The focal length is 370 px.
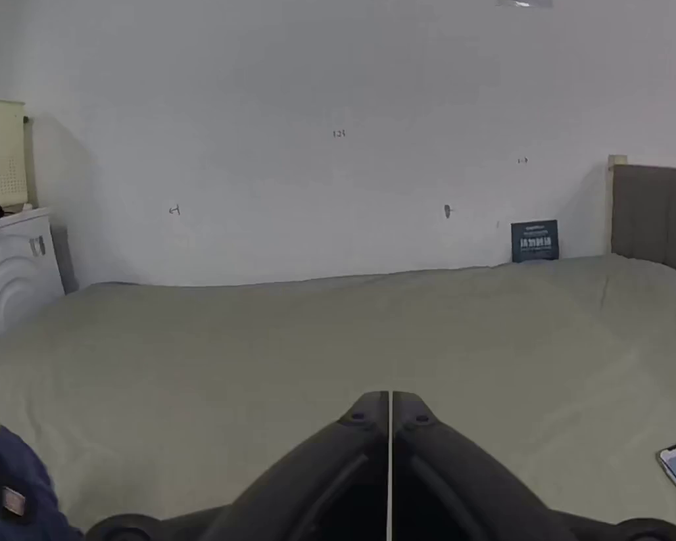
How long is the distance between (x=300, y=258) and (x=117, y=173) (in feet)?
2.690

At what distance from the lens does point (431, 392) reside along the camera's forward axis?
55.4cm

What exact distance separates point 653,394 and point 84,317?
1.377m

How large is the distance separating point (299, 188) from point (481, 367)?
0.851m

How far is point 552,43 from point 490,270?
82.2 cm

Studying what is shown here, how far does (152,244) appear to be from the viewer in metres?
1.351

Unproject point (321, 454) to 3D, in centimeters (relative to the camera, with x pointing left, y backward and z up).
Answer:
(0.5, -7.9, -4.2)

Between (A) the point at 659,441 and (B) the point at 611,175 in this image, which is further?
(B) the point at 611,175

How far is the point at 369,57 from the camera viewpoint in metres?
1.070

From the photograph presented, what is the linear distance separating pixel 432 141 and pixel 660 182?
2.345 ft

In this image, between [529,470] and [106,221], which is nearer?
[529,470]

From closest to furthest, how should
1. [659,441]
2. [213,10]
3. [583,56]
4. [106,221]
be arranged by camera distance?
[659,441], [583,56], [213,10], [106,221]

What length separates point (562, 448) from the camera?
14.83 inches

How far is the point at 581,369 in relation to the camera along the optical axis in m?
0.507

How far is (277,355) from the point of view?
0.734 meters

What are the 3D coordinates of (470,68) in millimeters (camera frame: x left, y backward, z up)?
(-416, -1036, 654)

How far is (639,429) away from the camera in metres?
0.354

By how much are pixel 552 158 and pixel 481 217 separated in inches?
12.91

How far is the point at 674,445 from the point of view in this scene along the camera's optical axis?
0.999 feet

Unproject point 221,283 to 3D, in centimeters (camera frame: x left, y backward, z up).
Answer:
(43.0, -135.2, -5.3)

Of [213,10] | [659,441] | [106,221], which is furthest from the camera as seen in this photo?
[106,221]

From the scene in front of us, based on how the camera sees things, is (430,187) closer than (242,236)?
Yes

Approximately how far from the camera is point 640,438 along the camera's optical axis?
0.341 metres
